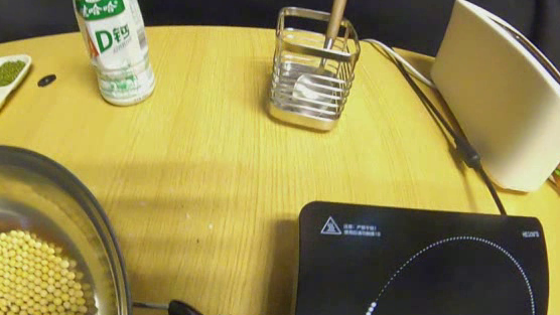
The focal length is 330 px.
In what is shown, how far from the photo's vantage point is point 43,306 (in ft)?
0.534

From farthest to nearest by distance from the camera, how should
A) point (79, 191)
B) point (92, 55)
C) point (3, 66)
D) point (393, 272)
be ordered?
point (3, 66) > point (92, 55) > point (393, 272) > point (79, 191)

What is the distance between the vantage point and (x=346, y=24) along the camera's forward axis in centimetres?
33.3

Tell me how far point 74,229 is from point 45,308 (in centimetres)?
7.4

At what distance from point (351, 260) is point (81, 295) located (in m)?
0.190

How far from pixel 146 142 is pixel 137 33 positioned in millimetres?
131

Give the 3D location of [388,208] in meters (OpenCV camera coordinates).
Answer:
(0.086, 0.040, 0.236)

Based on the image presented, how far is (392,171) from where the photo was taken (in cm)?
33.3

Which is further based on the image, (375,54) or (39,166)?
(375,54)

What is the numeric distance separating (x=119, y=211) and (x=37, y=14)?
0.528m

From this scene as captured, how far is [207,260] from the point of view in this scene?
236 millimetres

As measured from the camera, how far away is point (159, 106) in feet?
1.153

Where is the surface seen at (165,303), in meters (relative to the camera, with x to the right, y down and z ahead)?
(-0.076, 0.122, 0.204)

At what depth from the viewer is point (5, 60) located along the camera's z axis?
1.208ft

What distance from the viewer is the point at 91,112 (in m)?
0.334

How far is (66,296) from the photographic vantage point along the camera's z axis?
0.173 meters

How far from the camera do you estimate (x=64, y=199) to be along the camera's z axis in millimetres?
176

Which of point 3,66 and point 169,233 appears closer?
point 169,233

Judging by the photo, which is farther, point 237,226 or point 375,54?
point 375,54

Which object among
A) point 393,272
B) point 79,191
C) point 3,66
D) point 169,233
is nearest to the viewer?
point 79,191

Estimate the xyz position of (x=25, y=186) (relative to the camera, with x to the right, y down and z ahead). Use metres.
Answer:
(-0.181, 0.022, 0.179)

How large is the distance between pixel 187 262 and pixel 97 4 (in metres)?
0.271

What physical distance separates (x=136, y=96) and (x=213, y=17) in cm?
35.1
